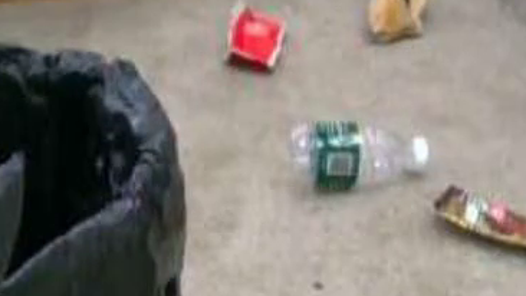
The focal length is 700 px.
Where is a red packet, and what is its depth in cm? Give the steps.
Position in the image: (255, 33)
Edges: (228, 32), (281, 45)
Size in the image = √((281 − 228)² + (45 − 32)²) = 55 px
Actual size ≈ 9.2 cm
Distance from the camera = focal length × actual size ÷ size in the image = 700 × 9.2 ÷ 55 = 117.1 cm
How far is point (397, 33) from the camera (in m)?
1.240
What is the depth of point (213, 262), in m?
0.794
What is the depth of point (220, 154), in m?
0.975
